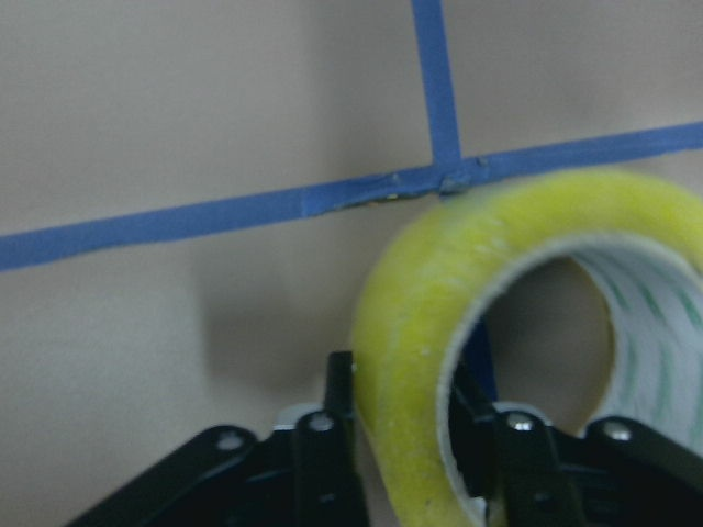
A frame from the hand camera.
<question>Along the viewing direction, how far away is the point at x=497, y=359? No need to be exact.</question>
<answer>Approximately 0.18 m.</answer>
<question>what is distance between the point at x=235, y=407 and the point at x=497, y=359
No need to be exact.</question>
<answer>Somewhere around 0.09 m.</answer>
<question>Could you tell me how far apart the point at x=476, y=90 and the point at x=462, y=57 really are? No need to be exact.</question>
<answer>Somewhere around 0.01 m.</answer>
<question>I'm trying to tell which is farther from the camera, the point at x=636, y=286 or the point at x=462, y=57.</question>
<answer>The point at x=462, y=57 is farther.</answer>
